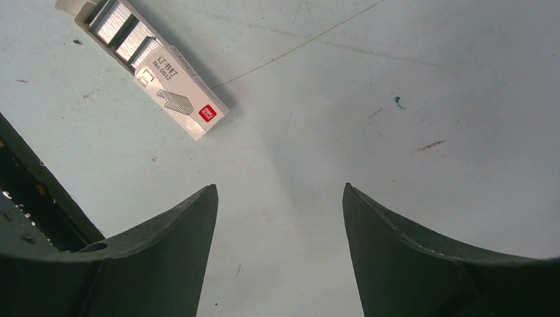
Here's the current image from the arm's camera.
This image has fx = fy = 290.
Please verify whether the lens is less than 8.6 cm from the spot at pixel (120, 180). (yes/no)
Answer:
no
Find the distance between the spot at pixel (415, 298) and the camera. Use cm. A rough figure will do.
Answer:
7 cm
If I'm looking through this camera, how far away is the spot at pixel (95, 103)? Use cm. A rough figure will do.
Answer:
19 cm
